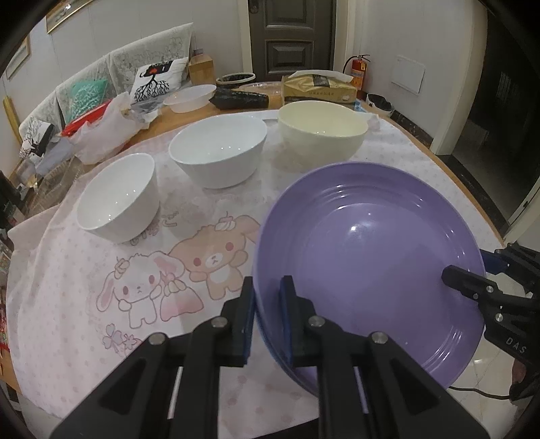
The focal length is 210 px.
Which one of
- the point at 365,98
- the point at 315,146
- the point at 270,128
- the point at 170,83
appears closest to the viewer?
the point at 315,146

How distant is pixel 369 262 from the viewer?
151 millimetres

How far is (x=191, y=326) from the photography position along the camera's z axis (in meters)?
0.155

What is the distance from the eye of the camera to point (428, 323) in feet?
0.377

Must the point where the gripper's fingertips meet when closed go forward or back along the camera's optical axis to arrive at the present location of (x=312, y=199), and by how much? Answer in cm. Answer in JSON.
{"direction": "forward", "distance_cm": 3.9}

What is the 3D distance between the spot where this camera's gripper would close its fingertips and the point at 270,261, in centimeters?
1.4

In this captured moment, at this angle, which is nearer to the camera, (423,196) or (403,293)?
(403,293)

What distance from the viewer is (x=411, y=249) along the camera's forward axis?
15.2 centimetres

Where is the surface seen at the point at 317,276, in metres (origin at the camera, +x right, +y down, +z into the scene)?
(0.035, 0.035, 0.146)

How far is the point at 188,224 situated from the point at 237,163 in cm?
8.7

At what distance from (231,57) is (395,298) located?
1.852 m

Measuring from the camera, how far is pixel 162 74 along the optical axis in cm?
92.0

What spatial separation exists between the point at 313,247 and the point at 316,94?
35.7cm

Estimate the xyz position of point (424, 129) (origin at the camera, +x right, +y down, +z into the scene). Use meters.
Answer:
(1.216, -0.771, 1.136)

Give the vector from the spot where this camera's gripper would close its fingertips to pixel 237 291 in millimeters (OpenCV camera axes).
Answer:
(-28, 20, 43)

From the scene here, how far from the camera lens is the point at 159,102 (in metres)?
0.870

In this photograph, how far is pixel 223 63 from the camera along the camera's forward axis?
1.248 metres

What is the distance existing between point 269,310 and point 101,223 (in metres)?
0.233

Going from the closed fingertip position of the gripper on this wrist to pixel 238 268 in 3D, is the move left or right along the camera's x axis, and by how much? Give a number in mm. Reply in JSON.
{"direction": "left", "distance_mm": 28}

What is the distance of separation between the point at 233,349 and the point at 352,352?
0.144 feet

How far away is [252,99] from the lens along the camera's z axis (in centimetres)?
38.5

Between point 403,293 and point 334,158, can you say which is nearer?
point 403,293

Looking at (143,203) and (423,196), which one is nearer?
(423,196)

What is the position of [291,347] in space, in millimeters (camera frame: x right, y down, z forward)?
(8, 44, 66)

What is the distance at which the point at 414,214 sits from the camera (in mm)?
164

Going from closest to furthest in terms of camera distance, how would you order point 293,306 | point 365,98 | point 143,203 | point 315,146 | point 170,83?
point 293,306
point 143,203
point 315,146
point 170,83
point 365,98

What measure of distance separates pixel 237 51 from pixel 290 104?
1586 mm
